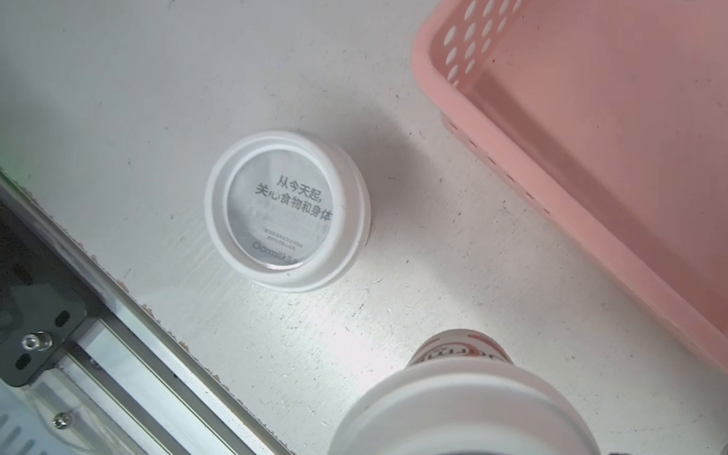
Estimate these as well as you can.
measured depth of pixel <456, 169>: 232 mm
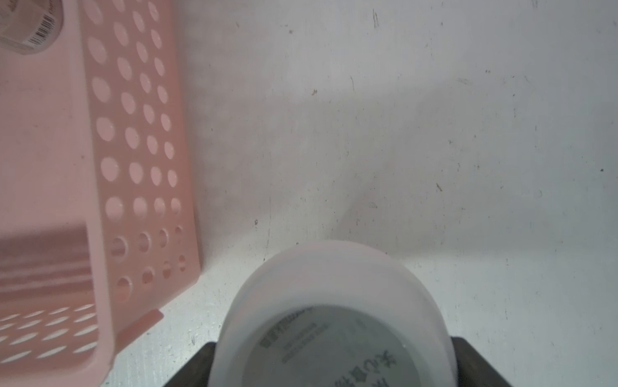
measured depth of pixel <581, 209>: 171 mm
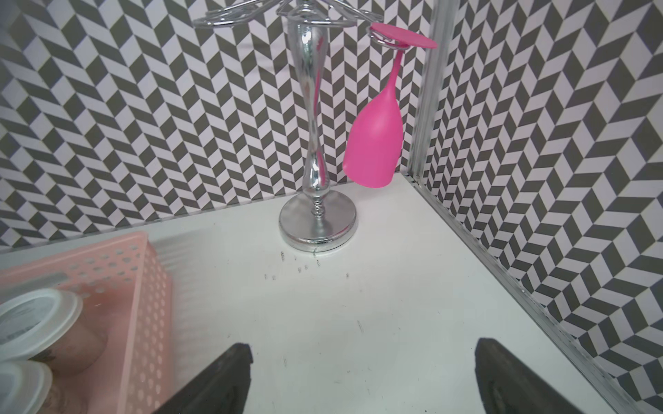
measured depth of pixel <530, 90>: 337 mm
